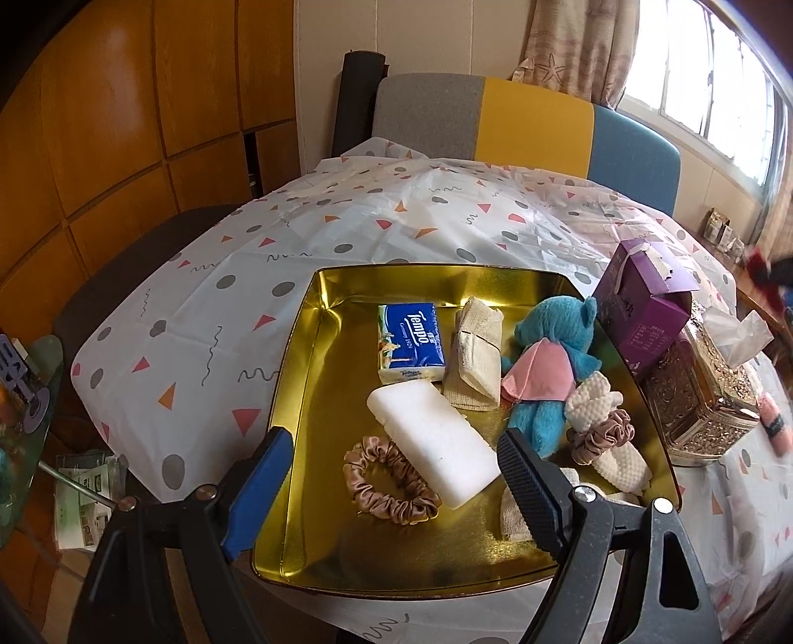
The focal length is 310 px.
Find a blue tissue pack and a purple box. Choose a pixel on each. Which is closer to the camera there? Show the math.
Blue tissue pack: at (409, 349), depth ≈ 24.4 cm
Purple box: at (643, 316), depth ≈ 19.3 cm
Comparison: 19.3 < 24.4
Closer to the camera: purple box
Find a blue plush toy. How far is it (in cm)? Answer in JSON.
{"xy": [554, 336], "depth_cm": 23.3}
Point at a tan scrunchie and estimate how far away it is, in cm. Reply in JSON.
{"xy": [422, 506], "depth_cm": 16.4}
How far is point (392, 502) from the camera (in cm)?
17.2
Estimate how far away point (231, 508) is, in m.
0.065
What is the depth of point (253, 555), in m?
0.116
